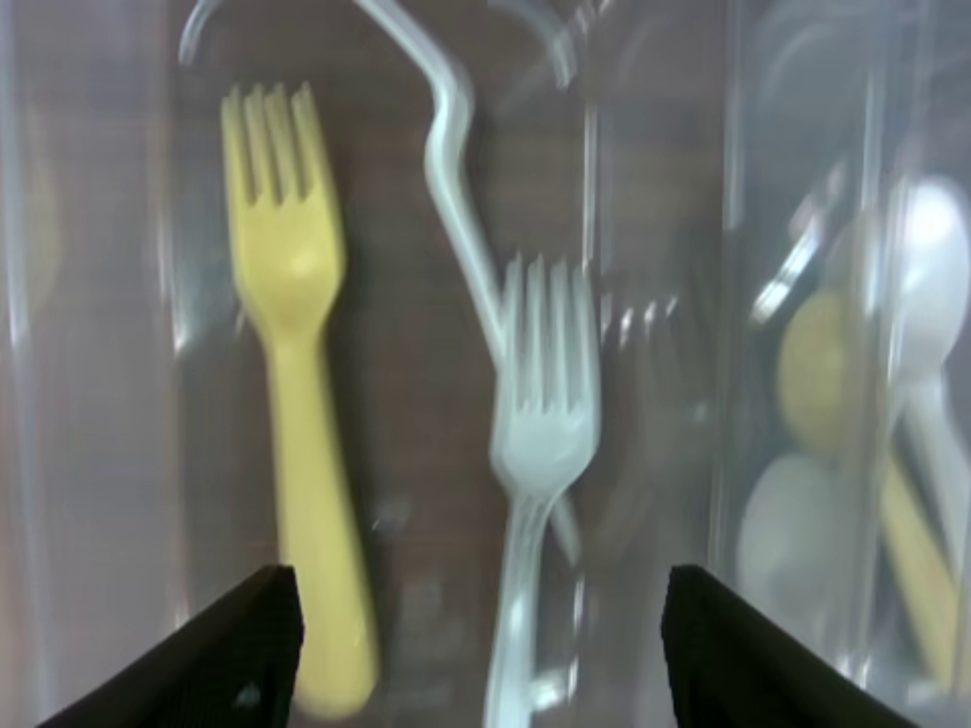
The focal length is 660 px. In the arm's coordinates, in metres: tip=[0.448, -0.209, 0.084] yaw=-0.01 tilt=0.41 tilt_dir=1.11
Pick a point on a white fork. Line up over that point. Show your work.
White fork: at (549, 377)
Going straight down, the gripper lands at: (424, 457)
Error right in the picture ≈ 0.036 m
Error up in the picture ≈ 0.023 m
Picture right, in the arm's axes = (cos(yaw), sin(yaw)) = (cos(-0.01), sin(-0.01)) = (1.000, -0.010)
Picture up, in the arm's axes = (-sin(yaw), cos(yaw)) = (0.010, 1.000)
Move = error right · picture right + error up · picture up = 0.036 · (1.000, -0.010) + 0.023 · (0.010, 1.000) = (0.036, 0.023) m
New position = tip + move = (0.448, -0.209) + (0.036, 0.023) = (0.484, -0.186) m
Length of the move = √(0.036² + 0.023²) = 0.043 m
Lined up already (within 0.02 m)? 0.043 ≥ 0.02, so no
